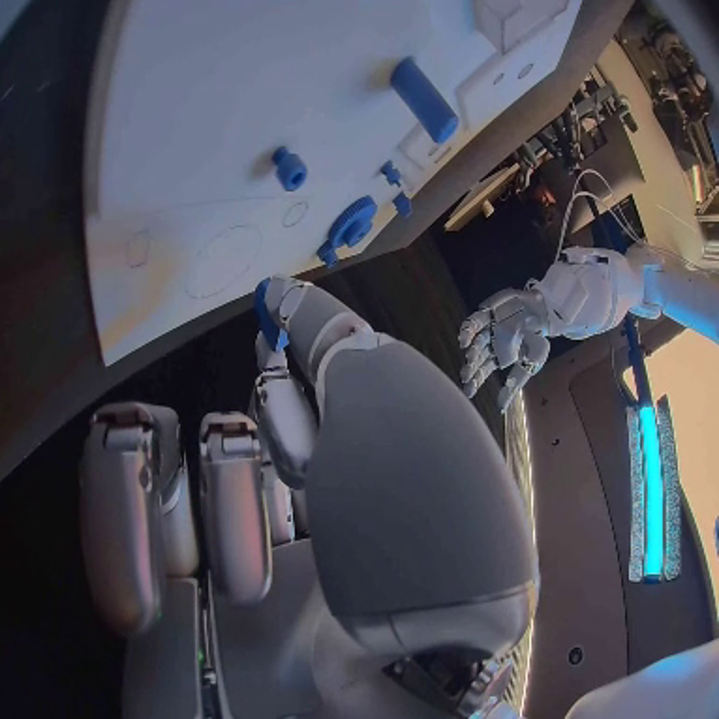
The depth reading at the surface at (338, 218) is 9.6 inches.
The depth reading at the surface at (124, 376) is 6.4 inches.
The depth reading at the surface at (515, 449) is 81.7 inches.
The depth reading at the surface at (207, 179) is 3.4 inches.
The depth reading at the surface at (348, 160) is 6.4 inches.
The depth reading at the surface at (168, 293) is 5.3 inches.
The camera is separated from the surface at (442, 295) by 75.6 inches.
